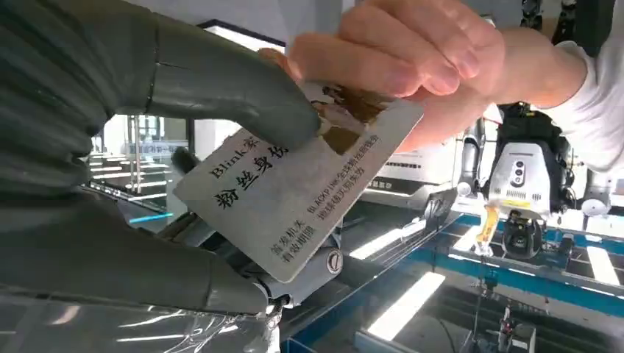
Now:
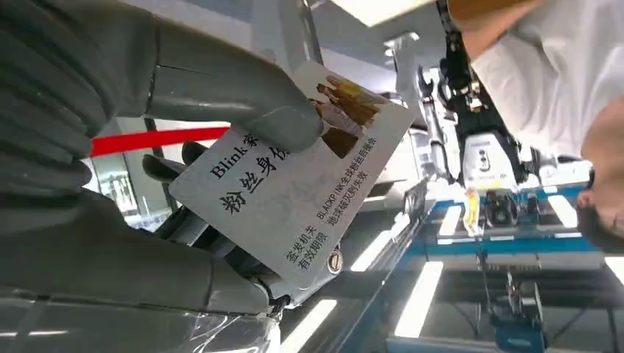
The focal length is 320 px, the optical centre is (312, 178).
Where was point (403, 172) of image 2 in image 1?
[441, 176]
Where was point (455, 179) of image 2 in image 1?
[480, 187]
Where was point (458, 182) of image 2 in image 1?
[482, 192]
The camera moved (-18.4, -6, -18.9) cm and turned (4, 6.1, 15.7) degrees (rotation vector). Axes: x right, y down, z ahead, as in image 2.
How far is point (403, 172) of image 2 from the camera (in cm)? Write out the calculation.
In image 1: (441, 176)
Lens distortion: small
With the camera's turn undone = (441, 176) rotated by (-4, -6.1, -15.7) degrees = (401, 169)
Disparity in y = 169 - 172 = -3 px, too small to triangulate
Depth by eye ≈ 772.2 cm
